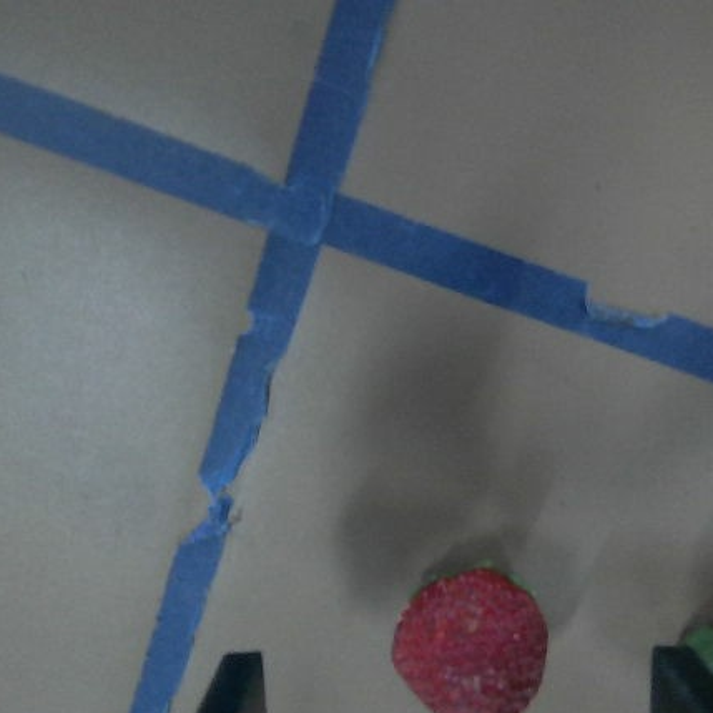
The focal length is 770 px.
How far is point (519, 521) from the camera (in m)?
0.163
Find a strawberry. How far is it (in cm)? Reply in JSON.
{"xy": [472, 635], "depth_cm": 14.7}
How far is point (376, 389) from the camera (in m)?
0.152
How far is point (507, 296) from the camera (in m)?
0.143
